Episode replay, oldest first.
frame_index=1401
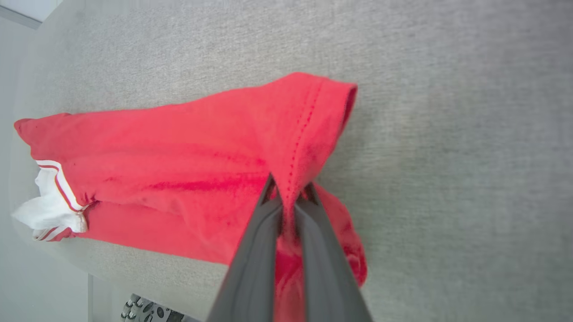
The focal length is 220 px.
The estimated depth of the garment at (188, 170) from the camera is 18.2 cm.
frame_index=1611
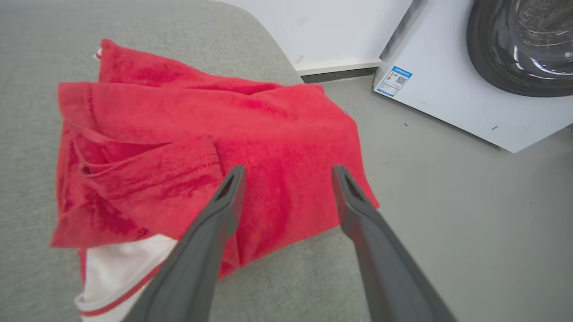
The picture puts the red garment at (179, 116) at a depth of 15.5 cm.
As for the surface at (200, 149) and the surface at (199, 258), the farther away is the surface at (200, 149).
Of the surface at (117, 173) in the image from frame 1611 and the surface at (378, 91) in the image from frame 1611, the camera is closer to the surface at (117, 173) in the image from frame 1611.
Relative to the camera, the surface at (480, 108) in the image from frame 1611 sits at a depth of 81.8 cm.
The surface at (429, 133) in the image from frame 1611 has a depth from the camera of 88.6 cm.
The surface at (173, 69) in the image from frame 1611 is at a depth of 17.6 cm.
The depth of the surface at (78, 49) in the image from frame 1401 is 30.4 cm.
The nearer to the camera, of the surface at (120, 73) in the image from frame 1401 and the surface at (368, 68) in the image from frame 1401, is the surface at (368, 68) in the image from frame 1401.
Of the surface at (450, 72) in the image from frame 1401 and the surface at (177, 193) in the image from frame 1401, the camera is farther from the surface at (177, 193) in the image from frame 1401.
